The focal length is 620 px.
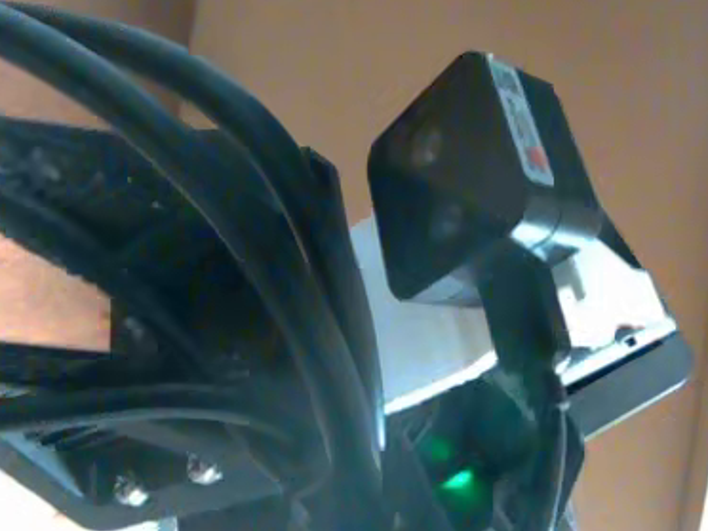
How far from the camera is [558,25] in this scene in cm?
84.9

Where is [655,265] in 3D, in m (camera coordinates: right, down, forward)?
(0.413, 0.000, 0.830)

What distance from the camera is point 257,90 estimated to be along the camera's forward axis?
901mm

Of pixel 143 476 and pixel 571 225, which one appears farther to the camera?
pixel 143 476

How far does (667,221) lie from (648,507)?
381 mm

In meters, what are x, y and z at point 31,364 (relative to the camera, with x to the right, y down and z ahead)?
(-0.053, 0.016, 0.104)

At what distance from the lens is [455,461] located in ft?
0.79

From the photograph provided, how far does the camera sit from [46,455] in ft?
0.41

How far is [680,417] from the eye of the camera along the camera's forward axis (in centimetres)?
79.5

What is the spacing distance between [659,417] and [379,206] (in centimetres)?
79.3

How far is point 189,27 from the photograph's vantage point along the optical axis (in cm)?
88.6

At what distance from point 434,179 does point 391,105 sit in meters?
0.78

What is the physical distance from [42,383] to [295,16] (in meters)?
0.88

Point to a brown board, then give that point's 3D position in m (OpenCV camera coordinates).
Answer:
(657, 151), at (0.418, -0.157, 0.831)

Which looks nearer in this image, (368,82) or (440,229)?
(440,229)

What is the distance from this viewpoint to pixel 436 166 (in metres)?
0.13

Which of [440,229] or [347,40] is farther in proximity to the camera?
[347,40]

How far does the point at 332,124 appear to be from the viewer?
888 millimetres
